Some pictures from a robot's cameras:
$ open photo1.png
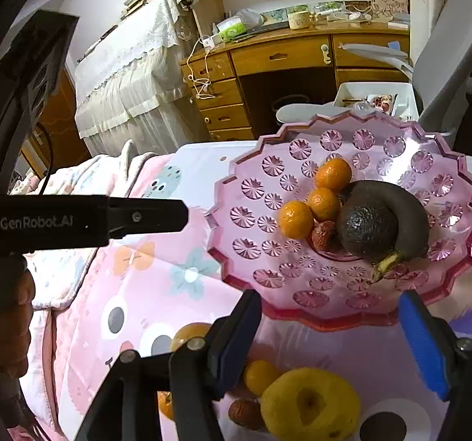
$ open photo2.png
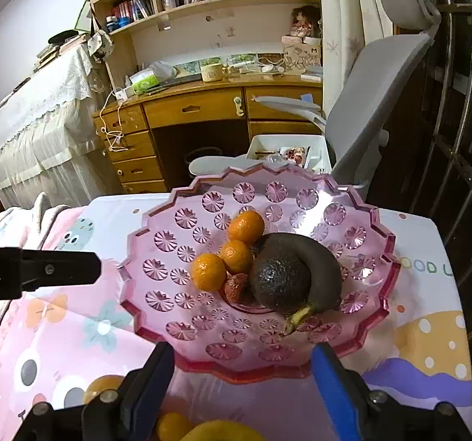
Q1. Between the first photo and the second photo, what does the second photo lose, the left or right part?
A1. left

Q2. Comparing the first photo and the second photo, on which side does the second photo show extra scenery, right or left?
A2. right

